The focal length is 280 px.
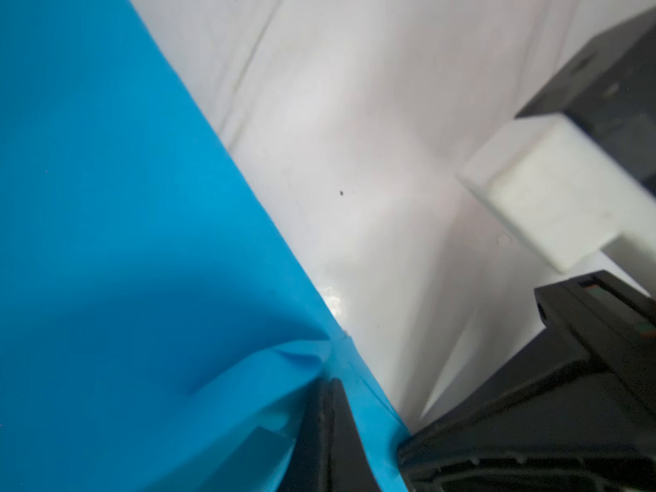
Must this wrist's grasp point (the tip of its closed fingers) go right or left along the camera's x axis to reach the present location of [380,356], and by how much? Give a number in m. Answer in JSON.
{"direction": "right", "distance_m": 0.022}

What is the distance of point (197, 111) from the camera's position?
73 millimetres

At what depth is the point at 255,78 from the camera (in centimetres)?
7.9

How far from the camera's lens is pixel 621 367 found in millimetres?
81

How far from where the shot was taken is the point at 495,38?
11.9 centimetres

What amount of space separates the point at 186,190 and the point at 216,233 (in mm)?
13

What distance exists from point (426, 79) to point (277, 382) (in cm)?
11.6

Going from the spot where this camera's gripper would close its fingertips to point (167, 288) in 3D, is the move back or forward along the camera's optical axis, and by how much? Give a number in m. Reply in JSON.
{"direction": "back", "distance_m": 0.023}

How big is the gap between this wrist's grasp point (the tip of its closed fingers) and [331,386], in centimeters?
1.0

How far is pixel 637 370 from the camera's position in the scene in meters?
0.079

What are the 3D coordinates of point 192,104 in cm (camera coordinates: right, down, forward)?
(-3.6, -3.5, 7.2)

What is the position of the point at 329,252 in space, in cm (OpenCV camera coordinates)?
(0.1, 0.2, 9.5)

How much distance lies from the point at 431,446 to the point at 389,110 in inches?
4.63

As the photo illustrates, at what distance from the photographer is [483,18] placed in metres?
0.115

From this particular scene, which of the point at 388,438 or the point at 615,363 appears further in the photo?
the point at 388,438

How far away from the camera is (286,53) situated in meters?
0.082

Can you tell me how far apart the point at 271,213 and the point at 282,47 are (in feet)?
0.154

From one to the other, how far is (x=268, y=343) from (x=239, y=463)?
3.6 cm

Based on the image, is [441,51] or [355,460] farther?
[441,51]

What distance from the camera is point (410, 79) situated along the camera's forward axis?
0.102 m

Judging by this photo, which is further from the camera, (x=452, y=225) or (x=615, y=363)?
(x=452, y=225)

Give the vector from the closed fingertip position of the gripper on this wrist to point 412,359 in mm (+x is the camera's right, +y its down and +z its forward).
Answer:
(37, -4, 21)

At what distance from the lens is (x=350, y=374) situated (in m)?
0.102

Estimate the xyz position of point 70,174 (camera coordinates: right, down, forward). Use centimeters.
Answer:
(-5.9, -1.5, 6.2)

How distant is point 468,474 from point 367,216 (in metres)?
0.091
